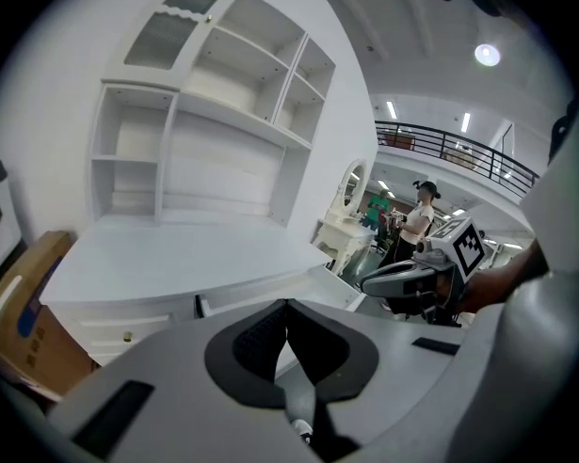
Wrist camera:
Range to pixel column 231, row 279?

0.352 metres.

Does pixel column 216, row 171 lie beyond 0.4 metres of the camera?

Yes.

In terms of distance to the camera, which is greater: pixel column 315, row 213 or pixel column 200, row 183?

Pixel column 315, row 213.

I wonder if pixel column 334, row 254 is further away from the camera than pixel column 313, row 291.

Yes.

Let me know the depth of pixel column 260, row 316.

0.078 metres.

